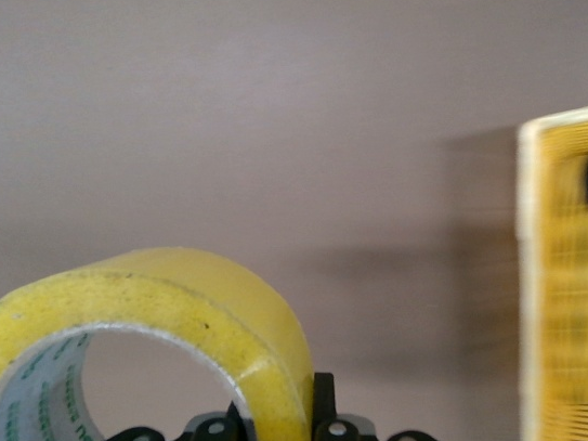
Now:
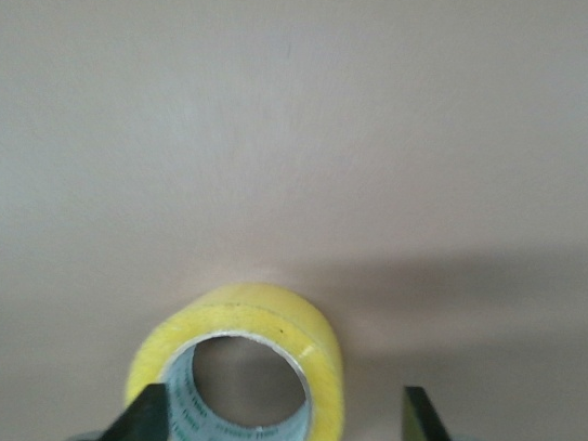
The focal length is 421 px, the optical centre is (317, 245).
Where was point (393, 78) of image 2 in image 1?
[177, 86]
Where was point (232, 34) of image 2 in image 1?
[69, 44]
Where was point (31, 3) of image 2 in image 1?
out of view
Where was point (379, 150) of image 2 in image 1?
[168, 137]
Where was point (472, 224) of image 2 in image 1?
[229, 194]
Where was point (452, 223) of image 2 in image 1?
[216, 192]
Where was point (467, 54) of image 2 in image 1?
[226, 72]
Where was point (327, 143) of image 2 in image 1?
[134, 129]
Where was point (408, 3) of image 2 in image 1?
[187, 31]
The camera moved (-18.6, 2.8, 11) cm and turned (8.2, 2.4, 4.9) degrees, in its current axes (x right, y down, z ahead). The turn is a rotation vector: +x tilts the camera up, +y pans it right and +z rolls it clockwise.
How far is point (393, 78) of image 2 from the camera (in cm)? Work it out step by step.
Same point in image 1: (177, 86)
Lens distortion: small
Corrected for the turn = (177, 86) rotated by (-8.2, -2.4, -4.9) degrees = (153, 163)
Parallax in x = 153 - 393 = -240 px
Pixels from centre = 153 - 317 = -164 px
Depth = (focal length * move right - pixels from centre * move ahead) / parallax = (421 * (-18.6) - (-164) * 11) / (-240) = (-7830.6 - (-1804)) / (-240) = -6026.6 / (-240) = 25.1 cm
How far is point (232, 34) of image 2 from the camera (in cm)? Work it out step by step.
Same point in image 1: (69, 44)
Lens distortion: small
Corrected for the turn = (69, 44) rotated by (-8.2, -2.4, -4.9) degrees = (45, 131)
Parallax in x = 45 - 232 = -187 px
Pixels from centre = 45 - 317 = -272 px
Depth = (focal length * move right - pixels from centre * move ahead) / parallax = (421 * (-18.6) - (-272) * 11) / (-187) = (-7830.6 - (-2992)) / (-187) = -4838.6 / (-187) = 25.9 cm
